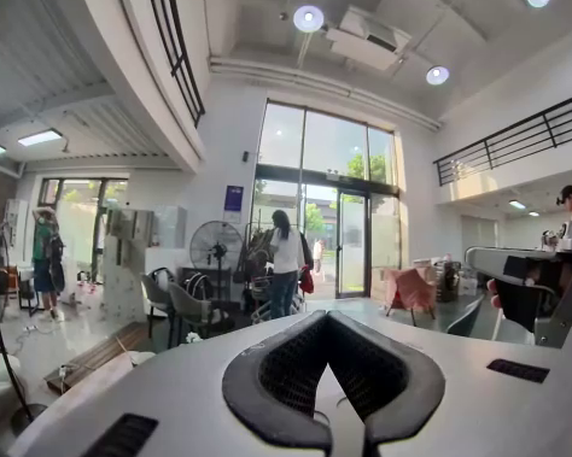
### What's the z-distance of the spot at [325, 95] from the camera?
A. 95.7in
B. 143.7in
B

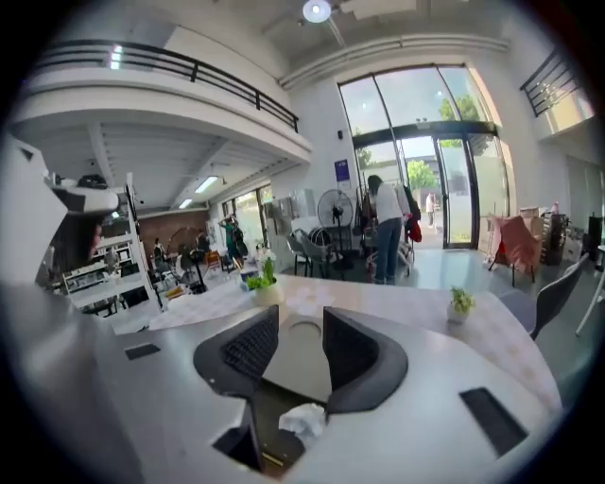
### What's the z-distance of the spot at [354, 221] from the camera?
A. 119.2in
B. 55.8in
A

